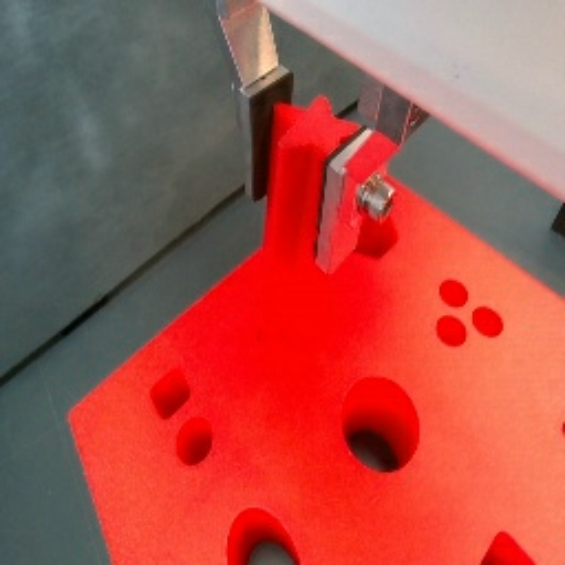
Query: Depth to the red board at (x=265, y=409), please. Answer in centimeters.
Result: 17
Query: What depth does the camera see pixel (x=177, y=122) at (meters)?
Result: 0.30
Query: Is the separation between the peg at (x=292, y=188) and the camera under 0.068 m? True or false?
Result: False.
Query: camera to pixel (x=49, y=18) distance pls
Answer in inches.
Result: 10
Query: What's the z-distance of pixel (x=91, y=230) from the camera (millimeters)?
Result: 275
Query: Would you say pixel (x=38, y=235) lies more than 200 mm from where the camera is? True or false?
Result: True.
